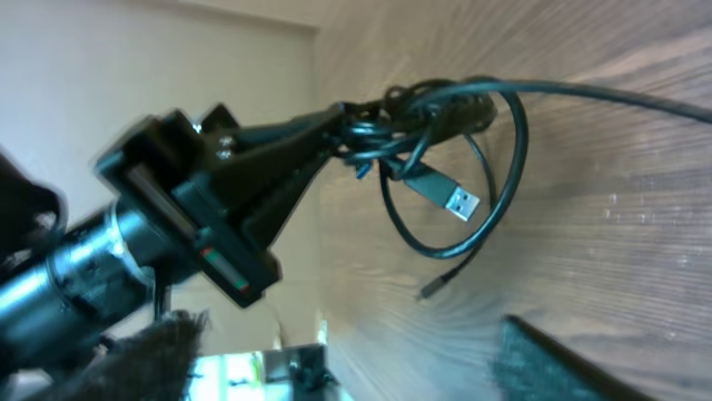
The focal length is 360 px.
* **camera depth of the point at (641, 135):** 21 centimetres
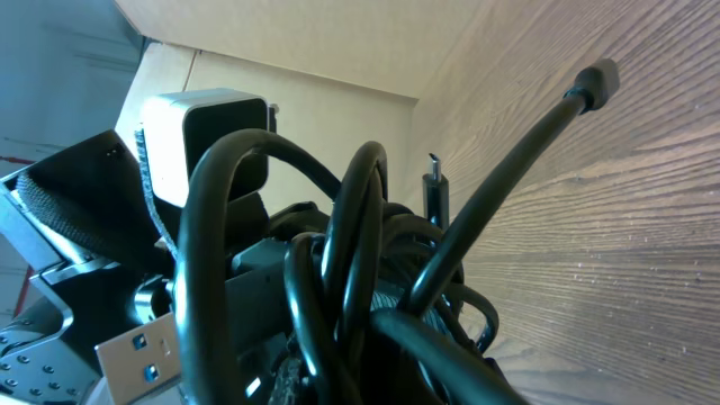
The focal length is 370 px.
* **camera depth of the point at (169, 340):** 13 centimetres
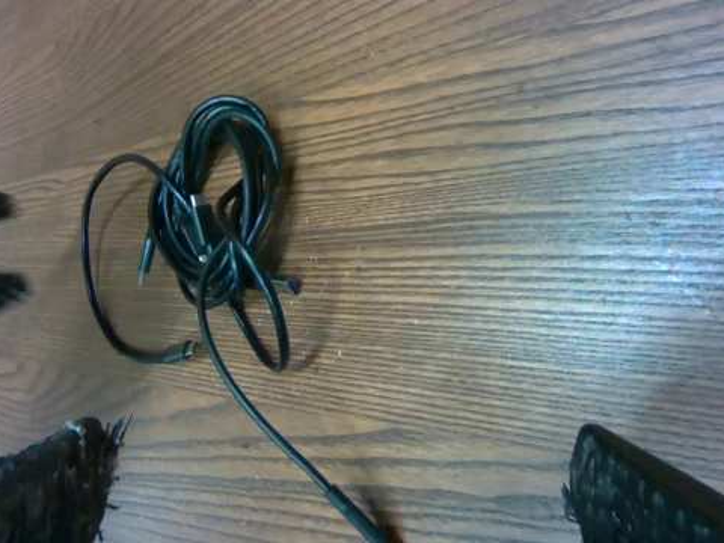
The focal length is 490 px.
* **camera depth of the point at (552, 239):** 19 centimetres
